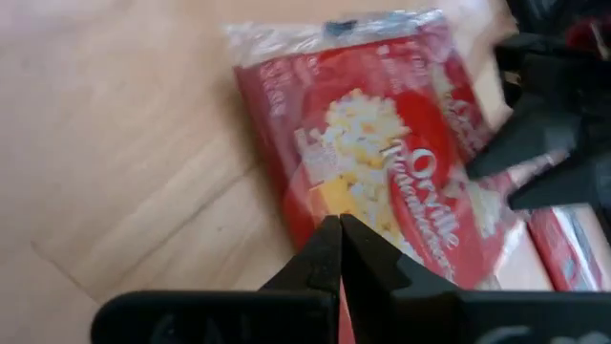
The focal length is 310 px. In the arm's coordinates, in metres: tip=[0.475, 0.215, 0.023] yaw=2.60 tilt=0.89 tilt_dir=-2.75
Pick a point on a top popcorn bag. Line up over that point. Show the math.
Top popcorn bag: pixel (355, 85)
Going straight down, the gripper lands at: (303, 231)
Error right in the picture ≈ 0.007 m
Error up in the picture ≈ 0.058 m
Picture right, in the arm's axes = (cos(yaw), sin(yaw)) = (cos(2.60), sin(2.60)) = (-0.857, 0.516)
Picture up, in the arm's axes = (-sin(yaw), cos(yaw)) = (-0.516, -0.857)
Move = error right × picture right + error up × picture up = 0.007 × (-0.857, 0.516) + 0.058 × (-0.516, -0.857) = (-0.036, -0.046) m
Target = tip + move = (0.475, 0.215) + (-0.036, -0.046) = (0.439, 0.169) m
Length of the move = √((-0.036)² + (-0.046)²) = 0.058 m
Lined up before the move (within 0.02 m)? 0.058 ≥ 0.02, so no
